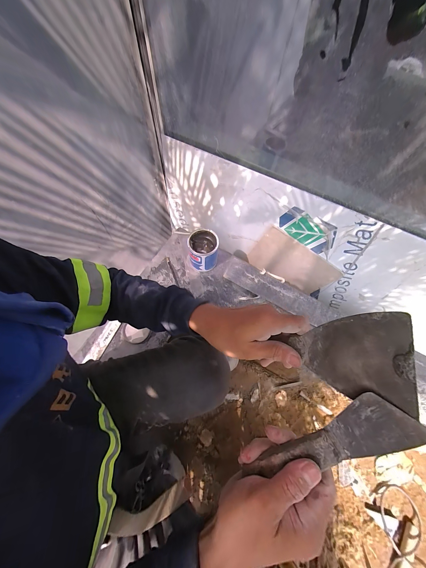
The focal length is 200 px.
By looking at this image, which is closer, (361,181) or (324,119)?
(324,119)

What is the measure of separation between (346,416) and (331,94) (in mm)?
626

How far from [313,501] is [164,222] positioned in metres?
1.174

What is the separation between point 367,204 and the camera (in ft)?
1.989

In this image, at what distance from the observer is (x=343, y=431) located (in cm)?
19.2

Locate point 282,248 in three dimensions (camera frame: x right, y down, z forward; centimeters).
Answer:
(28.9, -14.6, 85.2)

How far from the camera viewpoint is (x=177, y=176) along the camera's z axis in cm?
87.4

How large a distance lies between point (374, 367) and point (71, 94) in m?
0.766

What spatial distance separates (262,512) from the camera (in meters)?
0.172

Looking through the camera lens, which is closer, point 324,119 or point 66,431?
point 66,431

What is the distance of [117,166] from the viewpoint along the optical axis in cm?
70.4

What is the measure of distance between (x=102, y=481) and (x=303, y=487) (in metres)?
0.253

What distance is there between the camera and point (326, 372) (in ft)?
0.720

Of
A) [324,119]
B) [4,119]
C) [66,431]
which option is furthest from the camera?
[324,119]

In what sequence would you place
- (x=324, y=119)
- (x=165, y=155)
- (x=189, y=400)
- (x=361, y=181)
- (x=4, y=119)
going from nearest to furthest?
(x=189, y=400) → (x=4, y=119) → (x=324, y=119) → (x=361, y=181) → (x=165, y=155)

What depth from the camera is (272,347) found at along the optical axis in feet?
0.774

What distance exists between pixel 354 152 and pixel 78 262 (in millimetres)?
685

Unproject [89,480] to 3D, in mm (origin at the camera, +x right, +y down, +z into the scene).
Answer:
(-143, 227, 237)

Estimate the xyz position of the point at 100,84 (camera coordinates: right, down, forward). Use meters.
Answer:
(-0.286, -0.509, 0.519)

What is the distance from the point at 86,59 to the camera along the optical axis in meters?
0.454

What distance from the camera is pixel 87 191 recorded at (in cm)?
63.9

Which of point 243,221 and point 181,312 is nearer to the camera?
point 181,312

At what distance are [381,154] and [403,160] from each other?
4.8 centimetres
